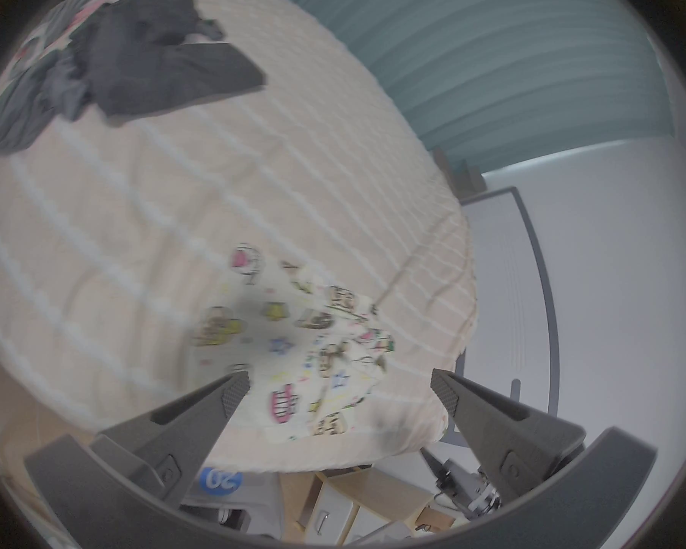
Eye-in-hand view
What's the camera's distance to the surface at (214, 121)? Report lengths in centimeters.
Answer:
21.0 cm.
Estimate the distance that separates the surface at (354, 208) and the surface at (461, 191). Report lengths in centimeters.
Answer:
129.3 cm.
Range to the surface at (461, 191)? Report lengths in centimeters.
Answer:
125.4 cm.
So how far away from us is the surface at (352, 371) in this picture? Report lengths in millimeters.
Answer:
274 mm.
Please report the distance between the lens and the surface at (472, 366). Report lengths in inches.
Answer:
29.3 in.
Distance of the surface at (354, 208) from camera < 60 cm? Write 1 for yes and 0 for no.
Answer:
1
